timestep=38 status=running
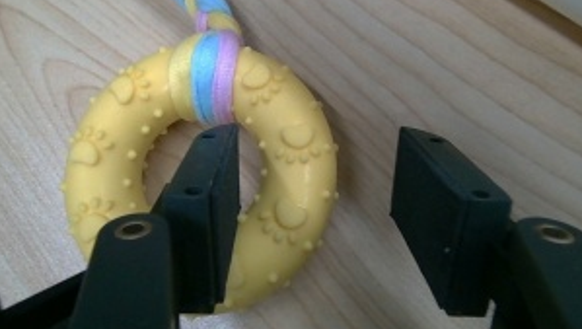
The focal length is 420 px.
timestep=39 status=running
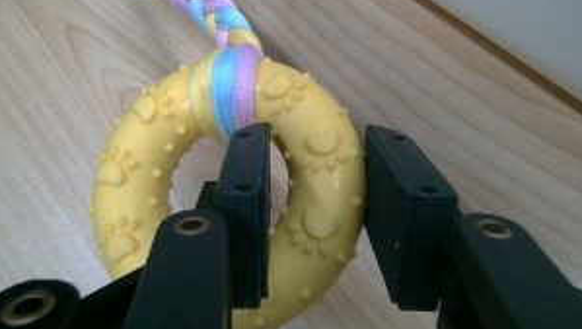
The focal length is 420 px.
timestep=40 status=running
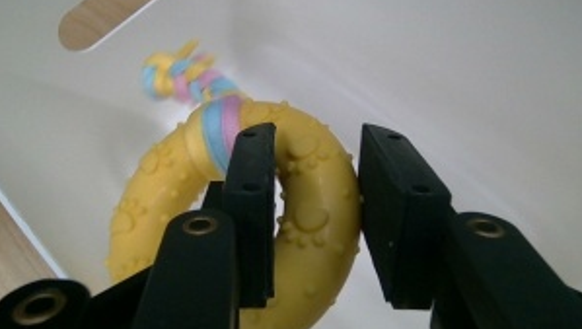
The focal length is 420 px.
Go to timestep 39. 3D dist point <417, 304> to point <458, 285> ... 14 millimeters
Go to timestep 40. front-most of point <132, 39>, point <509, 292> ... point <509, 292>
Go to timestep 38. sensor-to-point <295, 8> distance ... 131 millimeters
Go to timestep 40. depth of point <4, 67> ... 176 millimeters
